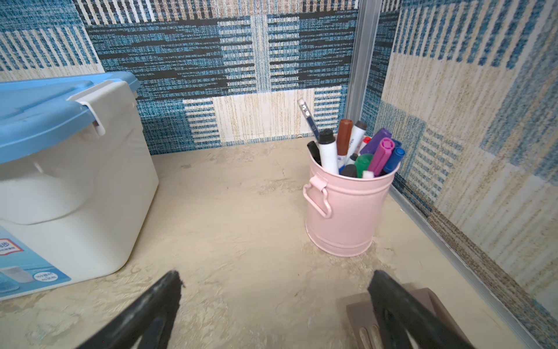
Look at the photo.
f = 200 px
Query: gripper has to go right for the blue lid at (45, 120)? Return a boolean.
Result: False
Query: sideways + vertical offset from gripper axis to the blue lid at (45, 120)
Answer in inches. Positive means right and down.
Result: (-6.6, -2.1)
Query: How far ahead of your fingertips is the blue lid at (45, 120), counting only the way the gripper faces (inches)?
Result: 3.4
